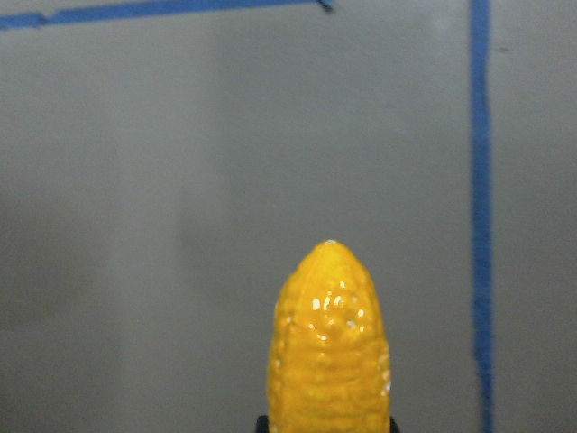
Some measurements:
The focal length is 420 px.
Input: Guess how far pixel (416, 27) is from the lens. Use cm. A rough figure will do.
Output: 23 centimetres.
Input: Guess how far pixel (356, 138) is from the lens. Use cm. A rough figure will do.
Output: 23 centimetres.
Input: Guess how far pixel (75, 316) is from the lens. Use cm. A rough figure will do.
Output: 26 centimetres.
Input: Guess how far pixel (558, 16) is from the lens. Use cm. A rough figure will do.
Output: 21 centimetres.
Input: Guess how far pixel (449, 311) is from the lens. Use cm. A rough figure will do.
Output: 22 centimetres.
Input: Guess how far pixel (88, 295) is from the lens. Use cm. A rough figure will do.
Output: 26 centimetres.
